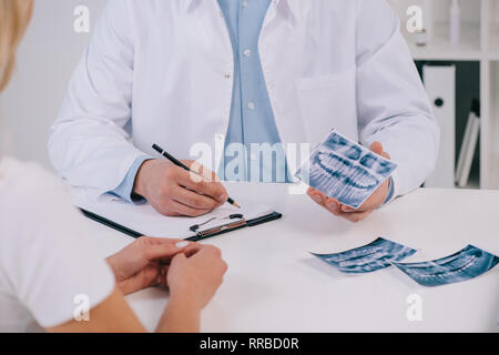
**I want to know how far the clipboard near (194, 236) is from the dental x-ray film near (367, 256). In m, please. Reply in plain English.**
In the real scene, the clipboard near (194, 236) and the dental x-ray film near (367, 256) are separated by 0.262 meters, point to point.

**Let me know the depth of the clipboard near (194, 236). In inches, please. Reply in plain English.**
The clipboard near (194, 236) lies at roughly 61.8 inches from the camera.

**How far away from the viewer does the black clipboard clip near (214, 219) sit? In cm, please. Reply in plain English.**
The camera is separated from the black clipboard clip near (214, 219) by 163.0 centimeters.

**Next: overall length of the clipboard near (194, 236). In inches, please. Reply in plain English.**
In the real world, the longest dimension of the clipboard near (194, 236) is about 11.8 inches.

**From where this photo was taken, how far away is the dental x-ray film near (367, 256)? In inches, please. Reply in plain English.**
The dental x-ray film near (367, 256) is at a depth of 59.2 inches.

